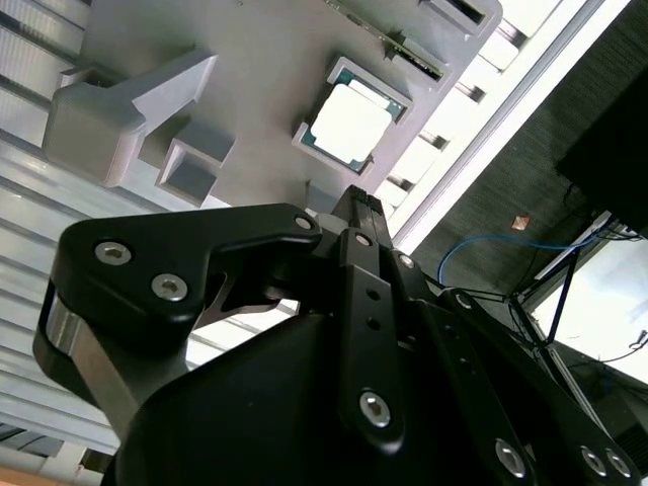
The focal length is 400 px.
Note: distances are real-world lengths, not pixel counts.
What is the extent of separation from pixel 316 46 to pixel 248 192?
0.115 meters

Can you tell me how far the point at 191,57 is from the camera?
23.3 centimetres

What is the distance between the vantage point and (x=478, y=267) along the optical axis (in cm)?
139.6

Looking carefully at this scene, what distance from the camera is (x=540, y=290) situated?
1273 millimetres

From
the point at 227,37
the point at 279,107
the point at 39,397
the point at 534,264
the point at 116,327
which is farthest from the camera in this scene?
the point at 534,264

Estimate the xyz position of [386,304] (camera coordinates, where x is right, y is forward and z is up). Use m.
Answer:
(0.015, 0.095, -0.015)

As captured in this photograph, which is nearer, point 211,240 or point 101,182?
point 211,240

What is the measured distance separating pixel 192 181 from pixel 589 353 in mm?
1613

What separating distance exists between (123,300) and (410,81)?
241mm

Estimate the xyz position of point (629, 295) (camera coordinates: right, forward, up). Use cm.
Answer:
(98.4, 127.3, -17.5)

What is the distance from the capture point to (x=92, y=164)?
0.479 ft

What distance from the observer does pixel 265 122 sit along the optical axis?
0.905ft

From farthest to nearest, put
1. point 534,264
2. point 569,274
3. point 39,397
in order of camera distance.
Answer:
point 534,264
point 569,274
point 39,397

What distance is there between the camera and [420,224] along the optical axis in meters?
0.326

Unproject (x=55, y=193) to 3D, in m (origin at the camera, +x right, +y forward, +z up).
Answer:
(-0.212, 0.313, 0.037)

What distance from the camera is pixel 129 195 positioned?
314 millimetres

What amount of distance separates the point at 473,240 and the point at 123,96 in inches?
51.87

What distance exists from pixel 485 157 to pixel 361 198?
17.0cm

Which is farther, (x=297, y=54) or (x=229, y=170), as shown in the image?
(x=229, y=170)

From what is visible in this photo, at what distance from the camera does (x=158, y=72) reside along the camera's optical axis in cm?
18.9

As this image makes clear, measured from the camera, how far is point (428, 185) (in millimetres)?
308

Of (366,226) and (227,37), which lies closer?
(366,226)

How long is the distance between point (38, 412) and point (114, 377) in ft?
1.721
